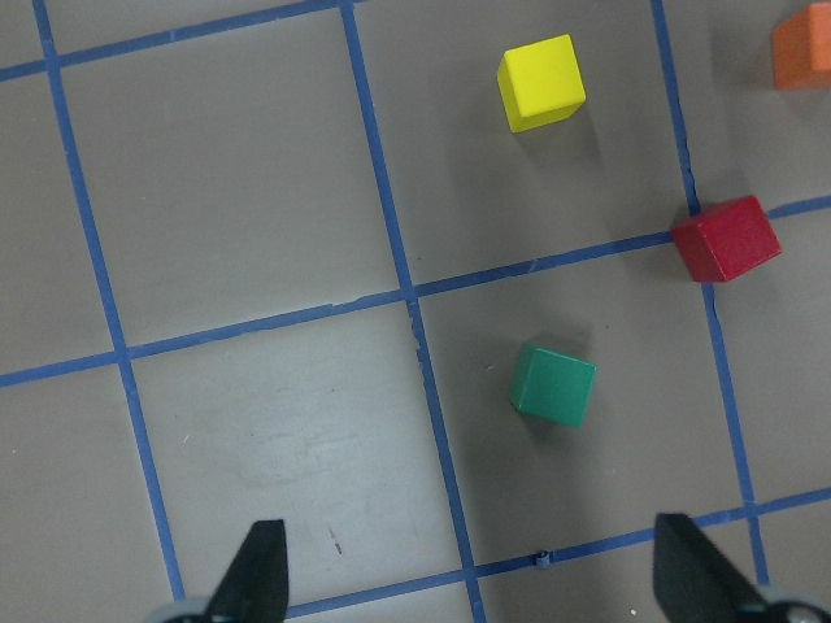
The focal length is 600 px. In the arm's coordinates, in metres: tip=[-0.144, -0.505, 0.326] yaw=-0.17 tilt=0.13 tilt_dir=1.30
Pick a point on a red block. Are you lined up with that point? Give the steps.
Red block: at (725, 240)
Going straight down, the gripper lands at: (432, 391)
Error right in the image ≈ 0.216 m
Error up in the image ≈ 0.113 m
Image right, in the arm's axes = (cos(yaw), sin(yaw)) = (cos(-0.17), sin(-0.17)) = (0.986, -0.169)
Image up, in the arm's axes = (-sin(yaw), cos(yaw)) = (0.169, 0.986)
Move = error right × image right + error up × image up = 0.216 × (0.986, -0.169) + 0.113 × (0.169, 0.986) = (0.232, 0.075) m
Target = tip + move = (-0.144, -0.505) + (0.232, 0.075) = (0.088, -0.430) m
Length of the move = √(0.232² + 0.075²) = 0.244 m
Lined up (within 0.02 m)? 0.244 ≥ 0.02, so no
